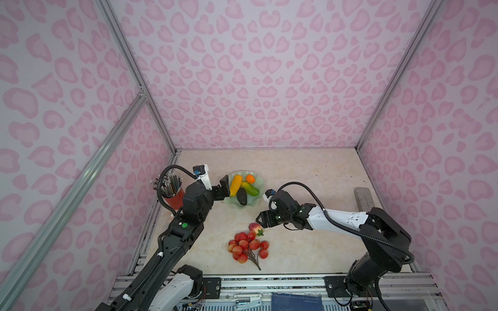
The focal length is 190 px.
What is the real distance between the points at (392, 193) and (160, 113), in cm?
129.7
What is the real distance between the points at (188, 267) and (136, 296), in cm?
28.7
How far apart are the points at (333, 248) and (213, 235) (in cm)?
53.6
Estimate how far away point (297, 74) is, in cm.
92.3
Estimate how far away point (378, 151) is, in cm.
109.1
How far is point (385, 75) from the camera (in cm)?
91.9
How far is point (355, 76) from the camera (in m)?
0.926
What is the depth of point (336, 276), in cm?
76.8
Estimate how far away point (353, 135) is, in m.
1.205
